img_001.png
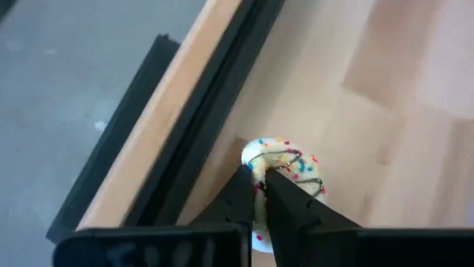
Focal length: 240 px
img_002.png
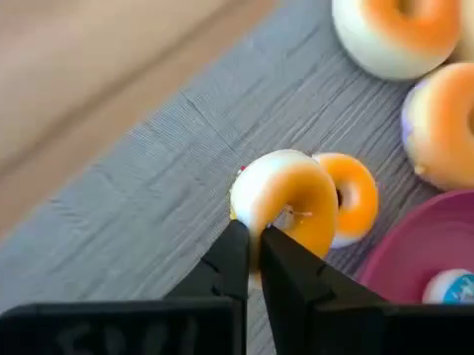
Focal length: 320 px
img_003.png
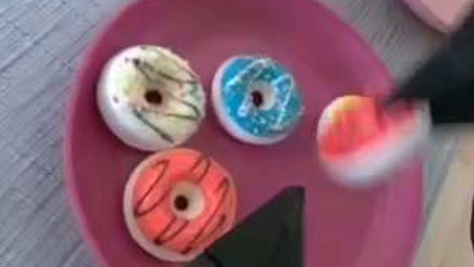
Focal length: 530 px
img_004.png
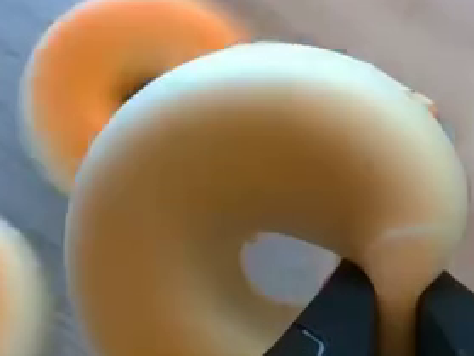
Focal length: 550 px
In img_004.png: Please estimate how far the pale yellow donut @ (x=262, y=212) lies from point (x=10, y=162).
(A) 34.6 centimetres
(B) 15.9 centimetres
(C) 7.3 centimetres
B
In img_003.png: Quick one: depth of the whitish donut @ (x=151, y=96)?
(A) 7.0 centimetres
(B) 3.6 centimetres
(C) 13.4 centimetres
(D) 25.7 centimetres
D
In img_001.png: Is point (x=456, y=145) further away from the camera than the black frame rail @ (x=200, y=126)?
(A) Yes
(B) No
A
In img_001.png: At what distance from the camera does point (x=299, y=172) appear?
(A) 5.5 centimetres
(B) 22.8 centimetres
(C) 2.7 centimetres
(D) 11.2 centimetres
D
